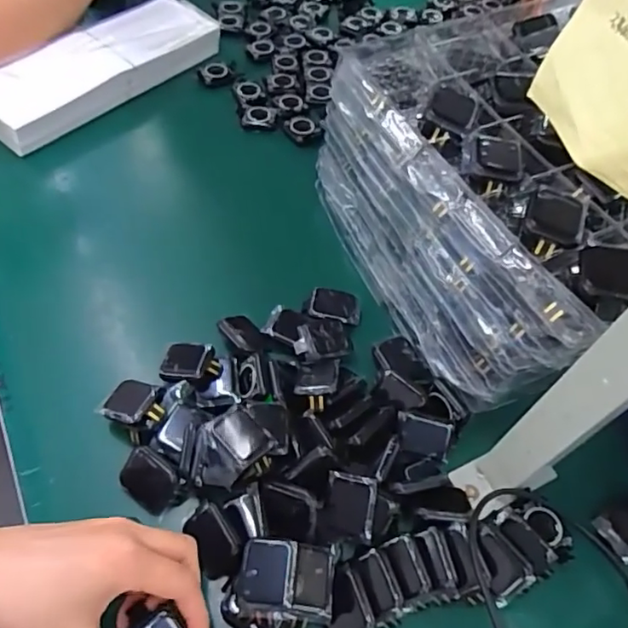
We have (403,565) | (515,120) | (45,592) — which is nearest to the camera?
(45,592)

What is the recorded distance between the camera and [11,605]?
0.947 ft

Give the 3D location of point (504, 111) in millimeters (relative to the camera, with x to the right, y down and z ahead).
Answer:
(144, -154, 432)

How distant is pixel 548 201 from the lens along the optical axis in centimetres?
37.2

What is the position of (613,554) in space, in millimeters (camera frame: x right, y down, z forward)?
(218, 176, 412)

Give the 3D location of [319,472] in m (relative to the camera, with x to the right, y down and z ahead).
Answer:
(0.004, 0.116, 0.408)

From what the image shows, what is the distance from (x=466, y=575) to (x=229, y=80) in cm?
61.2

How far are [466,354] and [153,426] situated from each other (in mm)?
249

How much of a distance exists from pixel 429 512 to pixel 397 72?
344 millimetres

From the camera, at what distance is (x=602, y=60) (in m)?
0.226

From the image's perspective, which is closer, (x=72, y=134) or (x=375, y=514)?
(x=375, y=514)

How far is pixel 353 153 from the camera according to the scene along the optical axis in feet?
1.619

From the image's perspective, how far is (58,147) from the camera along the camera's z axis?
2.170ft

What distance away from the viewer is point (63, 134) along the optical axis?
0.645m

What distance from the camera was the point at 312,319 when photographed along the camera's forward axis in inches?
19.51

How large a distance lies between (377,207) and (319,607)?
31.1 cm

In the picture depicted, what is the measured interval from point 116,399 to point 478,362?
282 mm

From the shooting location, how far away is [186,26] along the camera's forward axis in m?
0.705

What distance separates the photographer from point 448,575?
1.234ft

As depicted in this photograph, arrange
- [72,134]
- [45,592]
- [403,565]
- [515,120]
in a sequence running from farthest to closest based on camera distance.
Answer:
[72,134]
[515,120]
[403,565]
[45,592]

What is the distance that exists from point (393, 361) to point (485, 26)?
1.021 ft

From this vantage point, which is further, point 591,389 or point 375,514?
point 375,514

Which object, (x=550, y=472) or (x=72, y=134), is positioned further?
(x=72, y=134)
